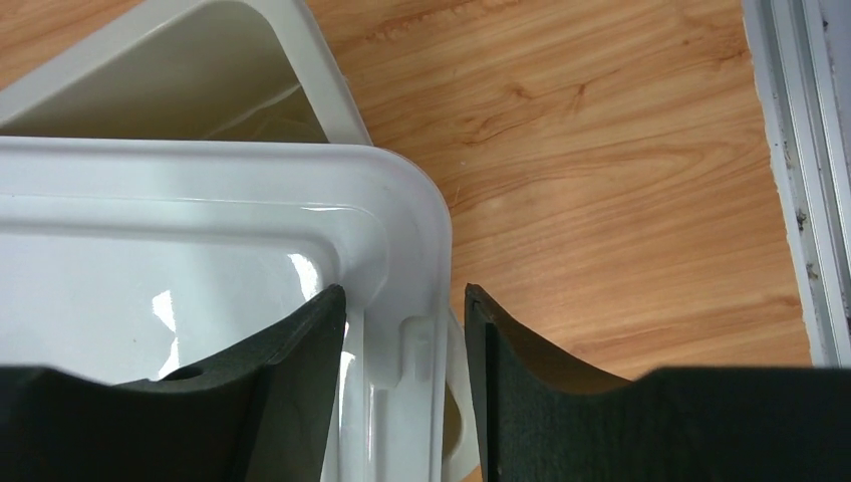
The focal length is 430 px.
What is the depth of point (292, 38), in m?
0.147
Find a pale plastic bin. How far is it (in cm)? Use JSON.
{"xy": [202, 69], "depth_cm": 19.0}
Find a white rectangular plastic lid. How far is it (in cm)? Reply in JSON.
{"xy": [173, 240], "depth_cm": 14.6}
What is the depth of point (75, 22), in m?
0.302
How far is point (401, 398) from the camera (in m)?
0.145
